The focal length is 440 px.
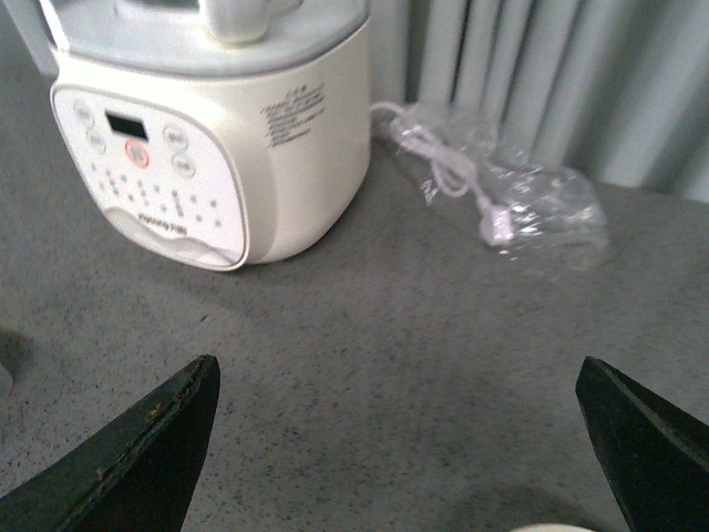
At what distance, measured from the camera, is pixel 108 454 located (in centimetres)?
6.7

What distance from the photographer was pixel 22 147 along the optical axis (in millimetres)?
496

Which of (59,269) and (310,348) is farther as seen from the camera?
(59,269)

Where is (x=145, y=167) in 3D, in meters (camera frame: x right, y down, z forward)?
(-0.139, -0.069, 0.291)

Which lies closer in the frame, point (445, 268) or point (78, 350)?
point (78, 350)

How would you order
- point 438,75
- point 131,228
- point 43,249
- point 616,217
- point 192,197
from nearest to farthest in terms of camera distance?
point 192,197, point 131,228, point 43,249, point 616,217, point 438,75

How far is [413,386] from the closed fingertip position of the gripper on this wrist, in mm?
206

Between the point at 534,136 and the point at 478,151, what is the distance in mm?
85

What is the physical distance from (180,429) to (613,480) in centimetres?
8.6

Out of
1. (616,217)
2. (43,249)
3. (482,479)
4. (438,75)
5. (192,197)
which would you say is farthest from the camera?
(438,75)

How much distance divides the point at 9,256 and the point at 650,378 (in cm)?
51.7

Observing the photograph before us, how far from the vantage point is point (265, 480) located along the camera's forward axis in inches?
9.93

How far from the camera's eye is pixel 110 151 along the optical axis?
29.4 cm

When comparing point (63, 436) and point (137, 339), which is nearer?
point (63, 436)

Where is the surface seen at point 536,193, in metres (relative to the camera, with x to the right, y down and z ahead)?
(0.160, -0.069, 0.387)

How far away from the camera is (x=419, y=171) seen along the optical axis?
45.4cm

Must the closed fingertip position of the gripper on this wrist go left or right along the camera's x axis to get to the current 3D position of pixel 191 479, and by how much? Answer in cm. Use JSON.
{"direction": "left", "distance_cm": 4.1}

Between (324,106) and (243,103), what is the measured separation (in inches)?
2.34

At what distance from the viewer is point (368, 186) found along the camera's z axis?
45.5 cm

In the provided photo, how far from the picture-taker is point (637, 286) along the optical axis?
0.36 meters

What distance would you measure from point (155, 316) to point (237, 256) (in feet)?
0.27

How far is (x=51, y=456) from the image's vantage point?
262 millimetres

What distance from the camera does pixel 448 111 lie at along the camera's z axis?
45.2cm

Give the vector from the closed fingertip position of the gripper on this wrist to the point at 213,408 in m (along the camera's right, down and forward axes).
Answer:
(-0.039, 0.008, -0.003)

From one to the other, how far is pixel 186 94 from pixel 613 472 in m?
0.26

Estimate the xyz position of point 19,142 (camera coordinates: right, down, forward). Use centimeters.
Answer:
(-38.9, -15.0, 50.6)

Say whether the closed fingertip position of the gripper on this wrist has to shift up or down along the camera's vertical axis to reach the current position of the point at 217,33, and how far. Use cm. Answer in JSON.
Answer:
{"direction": "up", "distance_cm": 15.9}
